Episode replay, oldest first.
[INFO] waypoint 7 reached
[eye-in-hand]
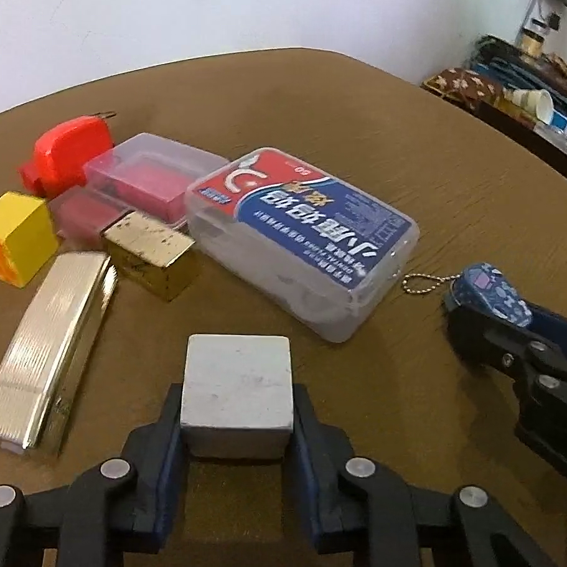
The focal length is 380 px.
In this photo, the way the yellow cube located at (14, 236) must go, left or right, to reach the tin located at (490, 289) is right.
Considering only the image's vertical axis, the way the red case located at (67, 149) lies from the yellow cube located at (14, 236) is up.
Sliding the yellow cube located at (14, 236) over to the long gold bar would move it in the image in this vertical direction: down.
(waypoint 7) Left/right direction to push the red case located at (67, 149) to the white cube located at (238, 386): right.
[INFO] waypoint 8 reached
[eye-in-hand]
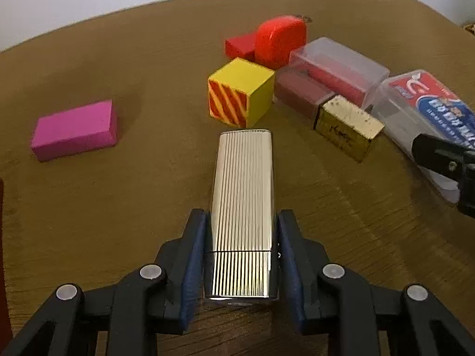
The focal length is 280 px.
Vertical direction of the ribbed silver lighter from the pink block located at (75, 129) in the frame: down
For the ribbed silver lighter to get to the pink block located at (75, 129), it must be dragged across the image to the left.
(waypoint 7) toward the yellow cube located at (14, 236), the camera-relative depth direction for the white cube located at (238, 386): farther
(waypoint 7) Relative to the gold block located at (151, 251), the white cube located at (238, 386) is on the right in the image.
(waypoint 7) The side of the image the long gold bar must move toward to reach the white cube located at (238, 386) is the right.
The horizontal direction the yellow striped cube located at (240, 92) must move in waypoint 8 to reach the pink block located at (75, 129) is left.
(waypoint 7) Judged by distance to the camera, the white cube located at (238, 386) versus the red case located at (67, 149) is closer.
